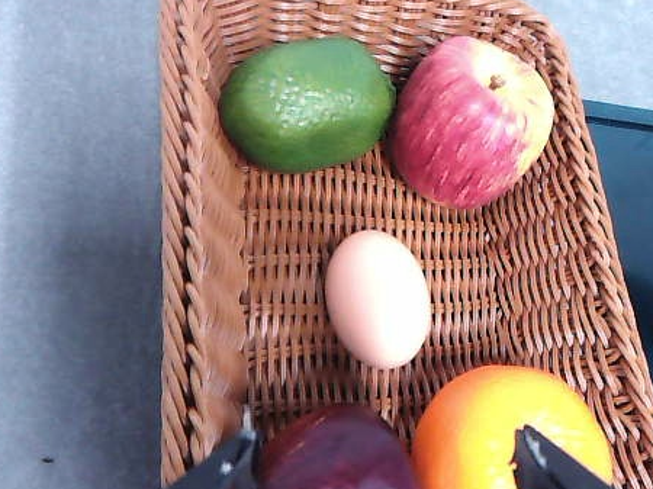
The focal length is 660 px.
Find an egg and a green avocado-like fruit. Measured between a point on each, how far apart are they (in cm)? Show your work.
Egg: at (378, 298), depth ≈ 26.8 cm
Green avocado-like fruit: at (306, 103), depth ≈ 27.2 cm
Difference in the image plane ≈ 8.5 cm
Depth difference = 27.2 - 26.8 = 0.4 cm
Straight-line distance = √(difference in the image plane² + depth difference²) = √(8.5² + 0.4²) = 8.5 cm
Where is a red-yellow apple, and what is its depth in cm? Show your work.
Location: (472, 119)
Edge pixels: (421, 195), (514, 55)
Apparent span = √((514 - 421)² + (195 - 55)²) = 168 px
True span ≈ 7.7 cm
Depth = focal length · true span / apparent span = 660 · 7.7 / 168 = 30.2 cm
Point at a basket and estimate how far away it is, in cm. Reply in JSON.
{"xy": [200, 232], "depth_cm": 23.3}
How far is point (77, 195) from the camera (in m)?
0.29
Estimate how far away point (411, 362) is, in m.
0.31
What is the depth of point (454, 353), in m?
0.32
